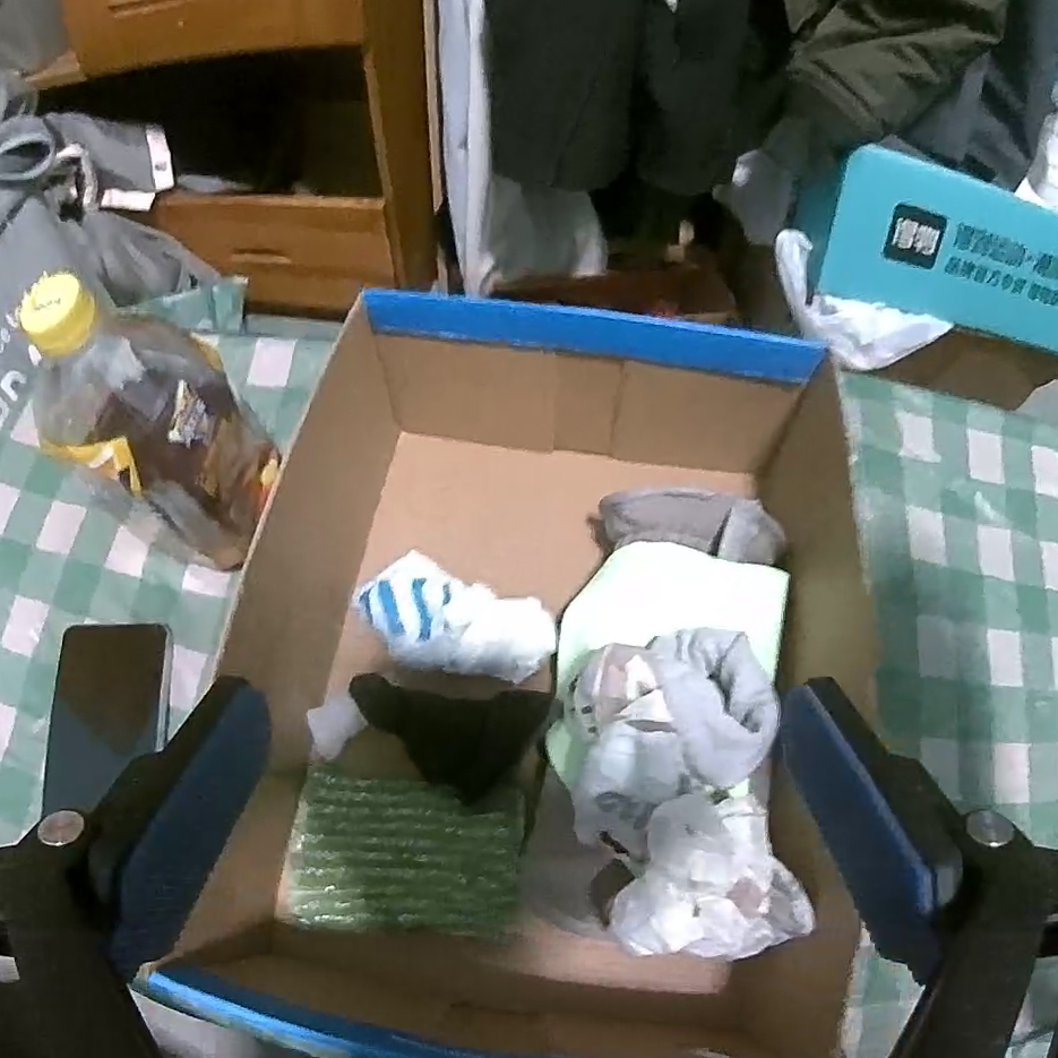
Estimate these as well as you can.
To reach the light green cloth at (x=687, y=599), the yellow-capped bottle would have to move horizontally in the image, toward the right.
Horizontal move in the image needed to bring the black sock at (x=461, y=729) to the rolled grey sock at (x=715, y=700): right.
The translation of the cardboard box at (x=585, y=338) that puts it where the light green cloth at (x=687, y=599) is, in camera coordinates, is 4.1 cm right, 11.6 cm down and 2.7 cm back.
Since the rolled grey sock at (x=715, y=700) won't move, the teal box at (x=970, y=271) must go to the left in the image to meet it.
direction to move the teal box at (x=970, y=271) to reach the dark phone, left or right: left
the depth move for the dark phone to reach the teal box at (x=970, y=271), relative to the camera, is farther
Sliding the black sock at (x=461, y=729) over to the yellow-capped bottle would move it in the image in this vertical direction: up.
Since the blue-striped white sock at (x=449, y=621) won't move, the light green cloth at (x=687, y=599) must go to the left in the image to meet it.
